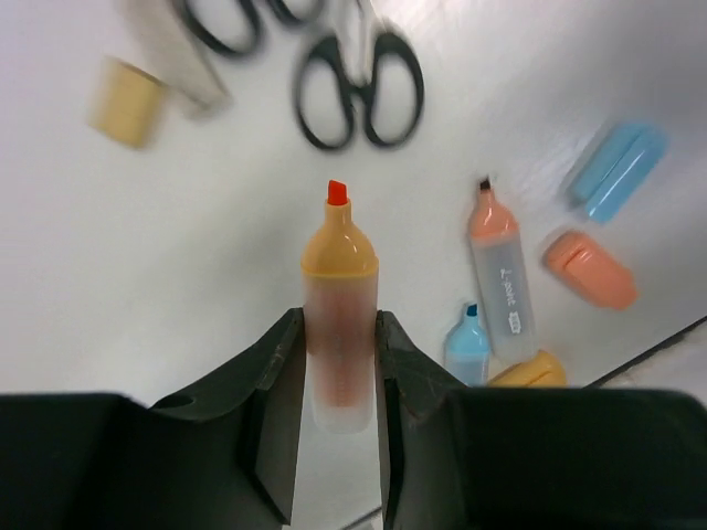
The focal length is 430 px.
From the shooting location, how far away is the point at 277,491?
91mm

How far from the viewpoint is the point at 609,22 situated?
7.22 inches

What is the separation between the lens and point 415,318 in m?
0.24

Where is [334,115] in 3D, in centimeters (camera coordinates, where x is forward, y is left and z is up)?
(20.0, 1.0, 7.2)

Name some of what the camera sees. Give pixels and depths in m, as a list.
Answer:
- beige eraser (127, 102): 0.193 m
- uncapped orange highlighter (339, 266): 0.127 m

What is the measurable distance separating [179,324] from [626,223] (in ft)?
0.81

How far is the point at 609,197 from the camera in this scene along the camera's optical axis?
19.6 centimetres

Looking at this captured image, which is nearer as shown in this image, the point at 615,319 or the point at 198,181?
the point at 198,181

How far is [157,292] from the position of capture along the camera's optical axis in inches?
9.41

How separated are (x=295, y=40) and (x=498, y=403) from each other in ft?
0.64

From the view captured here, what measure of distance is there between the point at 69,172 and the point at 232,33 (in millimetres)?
109

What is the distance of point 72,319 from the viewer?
0.25 metres

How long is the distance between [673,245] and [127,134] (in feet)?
0.90

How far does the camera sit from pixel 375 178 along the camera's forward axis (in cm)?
21.1

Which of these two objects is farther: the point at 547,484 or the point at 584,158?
the point at 584,158

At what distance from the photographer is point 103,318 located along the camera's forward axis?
0.809ft

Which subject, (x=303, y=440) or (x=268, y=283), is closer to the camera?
(x=268, y=283)

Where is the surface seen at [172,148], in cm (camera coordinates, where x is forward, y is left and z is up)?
(20.9, 9.0, 5.9)
